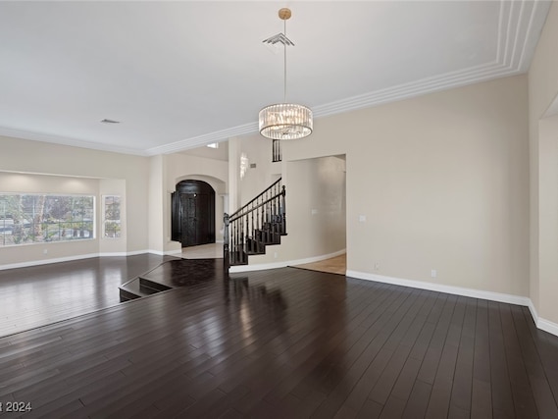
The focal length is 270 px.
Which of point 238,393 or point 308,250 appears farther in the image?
point 308,250

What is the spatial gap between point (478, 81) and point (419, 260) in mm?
2921

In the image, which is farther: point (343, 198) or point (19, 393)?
point (343, 198)

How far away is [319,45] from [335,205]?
5052 millimetres

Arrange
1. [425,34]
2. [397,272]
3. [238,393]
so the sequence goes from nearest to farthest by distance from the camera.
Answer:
[238,393]
[425,34]
[397,272]

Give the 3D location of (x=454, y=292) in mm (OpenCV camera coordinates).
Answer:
(2815, 1333, 4165)

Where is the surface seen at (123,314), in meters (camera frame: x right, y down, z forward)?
(-2.05, 1.39, 3.63)

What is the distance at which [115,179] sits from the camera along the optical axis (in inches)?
348

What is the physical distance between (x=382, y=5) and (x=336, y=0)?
471 millimetres

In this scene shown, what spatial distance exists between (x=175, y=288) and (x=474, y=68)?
5.84 meters

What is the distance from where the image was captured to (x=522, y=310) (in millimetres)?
3464

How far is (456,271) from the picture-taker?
4.14 metres

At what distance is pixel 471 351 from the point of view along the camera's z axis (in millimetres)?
2533

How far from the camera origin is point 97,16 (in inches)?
111

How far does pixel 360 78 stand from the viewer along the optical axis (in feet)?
13.6

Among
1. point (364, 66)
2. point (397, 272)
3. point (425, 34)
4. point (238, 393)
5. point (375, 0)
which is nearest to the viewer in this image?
point (238, 393)

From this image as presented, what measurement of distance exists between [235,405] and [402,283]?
3.73 meters

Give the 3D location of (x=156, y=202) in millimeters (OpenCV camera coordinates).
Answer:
(-4147, -236, 9302)

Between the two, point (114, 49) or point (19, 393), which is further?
point (114, 49)

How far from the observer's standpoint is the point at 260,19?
2.83 m

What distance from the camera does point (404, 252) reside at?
4.66 m

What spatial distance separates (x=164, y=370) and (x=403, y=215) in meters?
4.14

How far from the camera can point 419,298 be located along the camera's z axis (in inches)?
158
